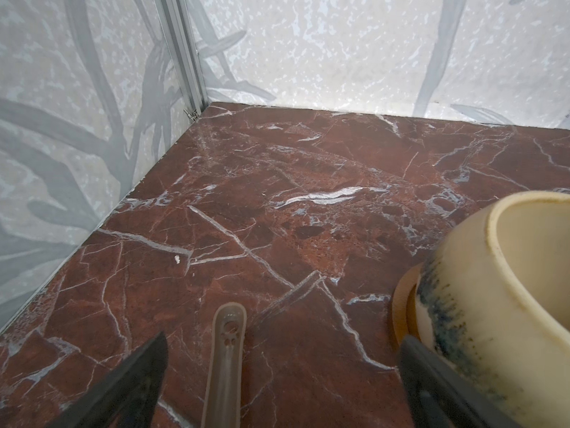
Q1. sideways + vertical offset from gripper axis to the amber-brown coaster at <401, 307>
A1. Right by 8.6 cm and down by 4.4 cm.

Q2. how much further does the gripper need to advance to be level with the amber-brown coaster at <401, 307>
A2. 6.1 cm.

